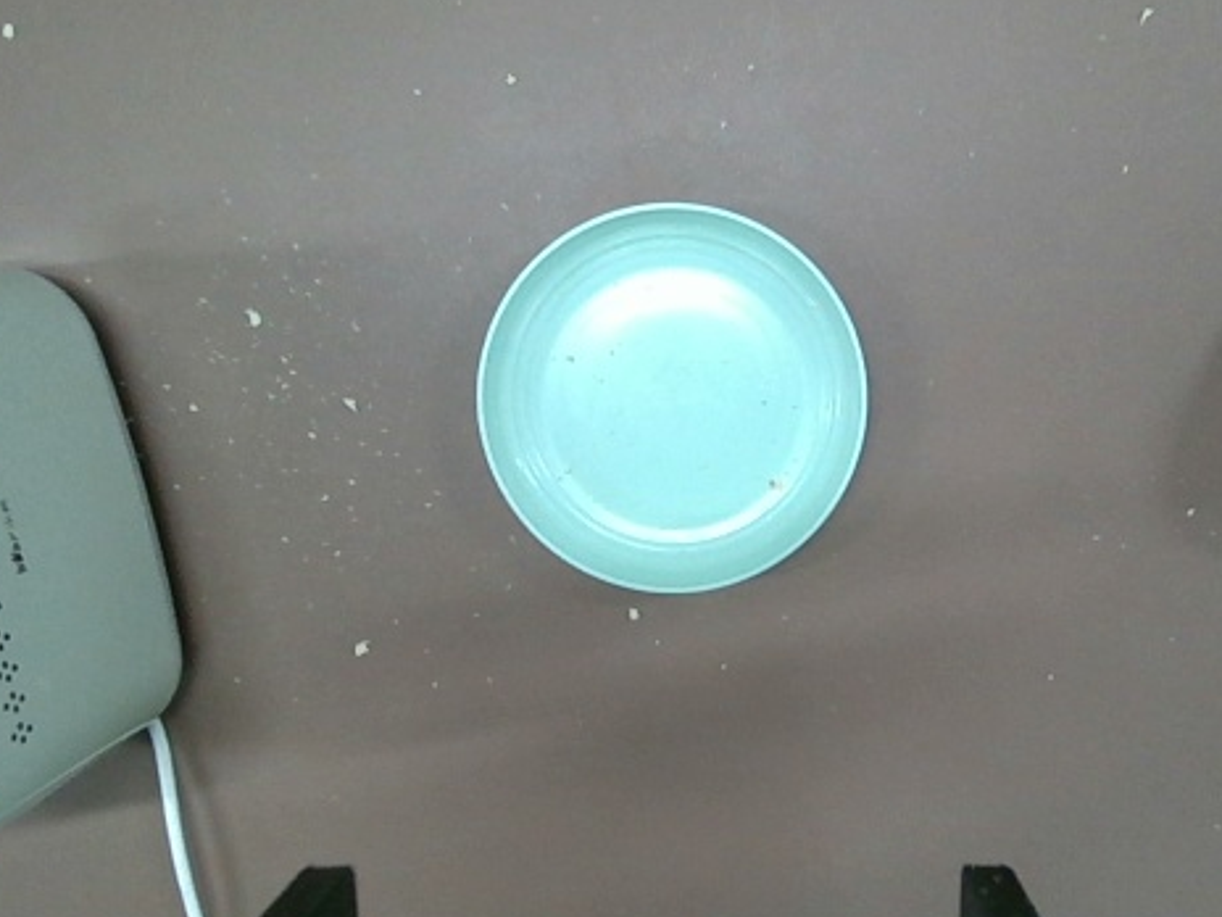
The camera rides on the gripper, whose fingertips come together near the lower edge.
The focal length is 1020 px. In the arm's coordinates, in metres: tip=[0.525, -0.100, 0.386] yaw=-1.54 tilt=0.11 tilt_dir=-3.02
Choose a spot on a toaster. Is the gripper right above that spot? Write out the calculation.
Toaster: at (25, 607)
Where the gripper would land: (700, 476)
Error right in the picture ≈ -0.278 m
Error up in the picture ≈ -0.027 m
Picture right, in the arm's axes = (cos(yaw), sin(yaw)) = (cos(-1.54), sin(-1.54)) = (0.031, -1.000)
Picture up, in the arm's axes = (-sin(yaw), cos(yaw)) = (1.000, 0.031)
Move = error right × picture right + error up × picture up = -0.278 × (0.031, -1.000) + (-0.027) × (1.000, 0.031) = (-0.036, 0.277) m
New position = tip + move = (0.525, -0.100) + (-0.036, 0.277) = (0.489, 0.177) m
Distance to move = √((-0.036)² + 0.277²) = 0.279 m
Lined up (within 0.02 m)? 0.279 ≥ 0.02, so no
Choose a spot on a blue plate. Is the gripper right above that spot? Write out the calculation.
Blue plate: at (670, 370)
Where the gripper would land: (700, 476)
Error right in the picture ≈ -0.014 m
Error up in the picture ≈ 0.056 m
Picture right, in the arm's axes = (cos(yaw), sin(yaw)) = (cos(-1.54), sin(-1.54)) = (0.031, -1.000)
Picture up, in the arm's axes = (-sin(yaw), cos(yaw)) = (1.000, 0.031)
Move = error right × picture right + error up × picture up = -0.014 × (0.031, -1.000) + 0.056 × (1.000, 0.031) = (0.056, 0.016) m
New position = tip + move = (0.525, -0.100) + (0.056, 0.016) = (0.581, -0.084) m
Distance to move = √(0.056² + 0.016²) = 0.058 m
Lined up (within 0.02 m)? 0.058 ≥ 0.02, so no
